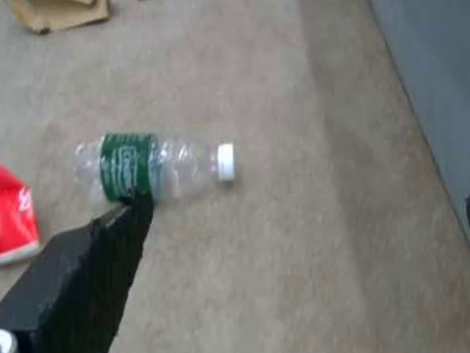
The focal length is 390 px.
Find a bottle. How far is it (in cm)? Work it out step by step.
Position in the image: (121, 166)
Endpoints: (76, 167), (234, 167)
Size in pixels = 234 - 76 = 158 px
Real size: about 17.4 cm
Distance from the camera = focal length * real size / size in pixels = 390 * 17.4 / 158 = 42.9 cm
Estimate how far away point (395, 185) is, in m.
0.45
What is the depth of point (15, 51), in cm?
70.0
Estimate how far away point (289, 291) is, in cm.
38.8
